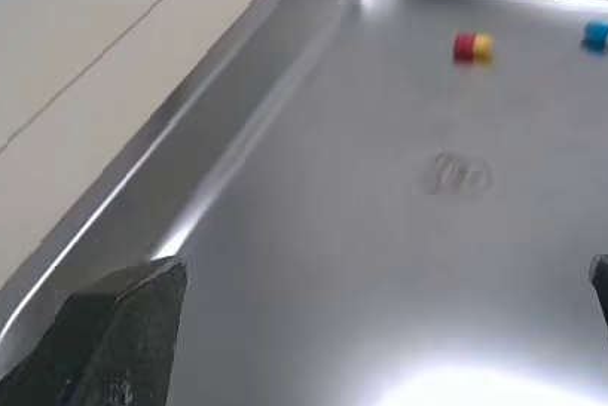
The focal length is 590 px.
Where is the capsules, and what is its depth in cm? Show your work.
Location: (473, 48)
Edge pixels: (454, 48), (492, 48)
Span in pixels = 492 - 454 = 38 px
Physical span: about 1.7 cm
Depth = focal length * physical span / span in pixels = 590 * 1.7 / 38 = 26.4 cm
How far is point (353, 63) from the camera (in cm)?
27.1
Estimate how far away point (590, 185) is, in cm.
21.0
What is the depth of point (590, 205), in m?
0.20
